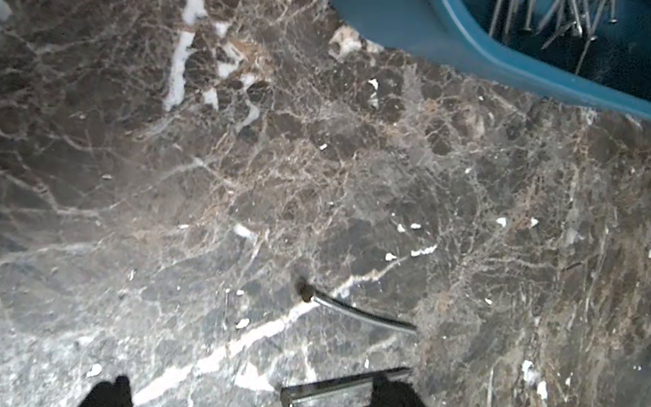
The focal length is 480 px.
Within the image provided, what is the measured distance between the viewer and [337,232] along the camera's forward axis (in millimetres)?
207

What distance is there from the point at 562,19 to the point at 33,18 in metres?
0.263

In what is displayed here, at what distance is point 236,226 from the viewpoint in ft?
0.581

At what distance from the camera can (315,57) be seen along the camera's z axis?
0.604 feet

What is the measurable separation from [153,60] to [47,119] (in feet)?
0.121

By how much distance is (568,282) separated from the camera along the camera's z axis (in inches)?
12.84

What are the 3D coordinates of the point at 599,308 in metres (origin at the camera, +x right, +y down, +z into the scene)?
(0.174, 0.060, 0.354)

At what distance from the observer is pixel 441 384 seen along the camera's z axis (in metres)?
0.266

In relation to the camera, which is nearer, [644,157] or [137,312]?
[137,312]

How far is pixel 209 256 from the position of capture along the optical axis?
172mm

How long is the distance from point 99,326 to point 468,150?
18.4 cm

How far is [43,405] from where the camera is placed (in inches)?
5.78

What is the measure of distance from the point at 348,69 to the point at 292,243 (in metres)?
0.070

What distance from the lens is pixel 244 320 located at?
0.613 feet

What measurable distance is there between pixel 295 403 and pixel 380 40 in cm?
14.1

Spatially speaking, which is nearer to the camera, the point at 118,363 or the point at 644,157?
the point at 118,363

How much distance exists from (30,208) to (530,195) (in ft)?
0.827

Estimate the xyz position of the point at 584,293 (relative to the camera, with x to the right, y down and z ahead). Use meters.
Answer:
(0.160, 0.050, 0.340)

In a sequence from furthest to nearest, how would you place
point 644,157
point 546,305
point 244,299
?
point 644,157 → point 546,305 → point 244,299

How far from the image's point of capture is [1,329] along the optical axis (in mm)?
135

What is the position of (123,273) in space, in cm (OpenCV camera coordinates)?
(-6.7, 2.1, 15.4)

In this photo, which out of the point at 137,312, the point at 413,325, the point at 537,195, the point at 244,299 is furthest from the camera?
the point at 537,195

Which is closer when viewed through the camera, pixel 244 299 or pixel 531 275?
pixel 244 299
